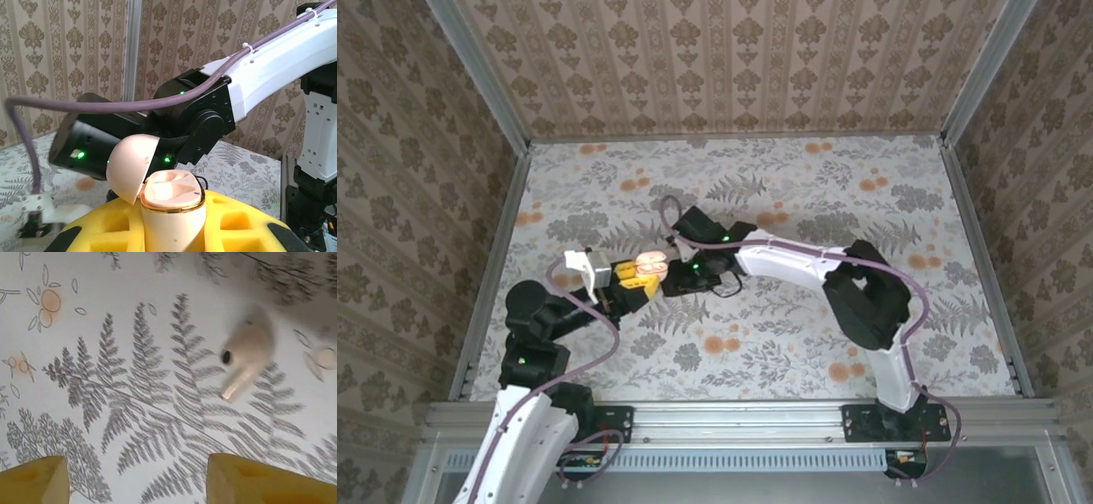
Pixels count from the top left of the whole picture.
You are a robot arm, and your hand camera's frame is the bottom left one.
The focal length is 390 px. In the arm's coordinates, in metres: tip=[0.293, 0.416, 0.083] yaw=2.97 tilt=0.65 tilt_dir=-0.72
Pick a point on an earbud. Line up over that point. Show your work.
Earbud: at (247, 353)
Where the gripper would land: (228, 399)
Offset right in the image ≈ 0.008 m
Offset up in the image ≈ 0.020 m
Image right, in the arm's axes = (cos(yaw), sin(yaw)) = (cos(2.97), sin(2.97)) = (-0.985, 0.171)
Image up, in the arm's axes = (-sin(yaw), cos(yaw)) = (-0.171, -0.985)
Move = offset right · image right + offset up · image up = 0.008 · (-0.985, 0.171) + 0.020 · (-0.171, -0.985) = (-0.011, -0.018) m
Target = tip + move = (0.293, 0.416) + (-0.011, -0.018) = (0.282, 0.398) m
Length of the move = √((-0.011)² + (-0.018)²) = 0.021 m
Lined up before moving (within 0.02 m)? 0.021 ≥ 0.02, so no
